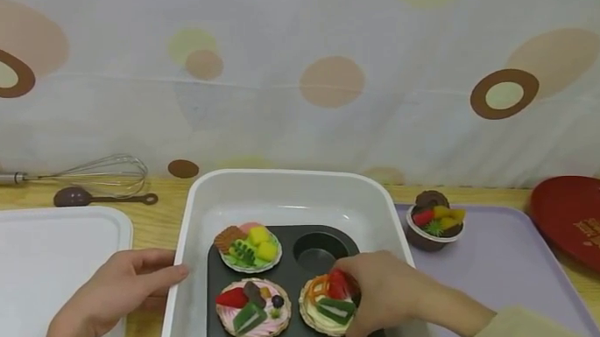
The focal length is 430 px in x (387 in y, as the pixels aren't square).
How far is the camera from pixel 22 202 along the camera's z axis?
22.33 inches

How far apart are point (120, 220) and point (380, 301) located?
0.35 meters

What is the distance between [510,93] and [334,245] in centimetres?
29.0

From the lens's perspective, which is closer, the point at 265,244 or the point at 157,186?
the point at 265,244

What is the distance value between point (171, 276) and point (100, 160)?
0.26m

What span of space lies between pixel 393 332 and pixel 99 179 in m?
0.42

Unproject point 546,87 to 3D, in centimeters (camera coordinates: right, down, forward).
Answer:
(28.6, -10.4, 54.1)

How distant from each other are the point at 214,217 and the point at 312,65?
0.788ft

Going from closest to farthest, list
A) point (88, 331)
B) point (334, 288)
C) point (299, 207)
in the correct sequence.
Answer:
point (88, 331) < point (334, 288) < point (299, 207)

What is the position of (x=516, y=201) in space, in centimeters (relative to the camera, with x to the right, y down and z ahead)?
(30.8, 5.5, 65.0)

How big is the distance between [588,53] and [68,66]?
0.57 metres

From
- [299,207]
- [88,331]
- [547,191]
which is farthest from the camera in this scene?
[547,191]

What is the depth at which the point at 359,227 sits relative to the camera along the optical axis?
56.2 centimetres

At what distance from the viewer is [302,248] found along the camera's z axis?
0.52 metres

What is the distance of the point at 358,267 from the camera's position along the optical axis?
0.41 meters

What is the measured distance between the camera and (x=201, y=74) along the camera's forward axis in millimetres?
492

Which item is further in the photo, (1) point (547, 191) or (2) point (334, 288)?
(1) point (547, 191)

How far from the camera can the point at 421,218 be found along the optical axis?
0.54 m

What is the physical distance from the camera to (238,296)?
41.8 centimetres

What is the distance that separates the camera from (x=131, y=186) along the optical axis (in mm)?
572

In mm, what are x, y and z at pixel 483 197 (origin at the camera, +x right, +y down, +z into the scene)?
(265, 48, 658)

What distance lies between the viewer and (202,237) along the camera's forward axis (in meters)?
0.53

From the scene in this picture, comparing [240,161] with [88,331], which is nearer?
[88,331]
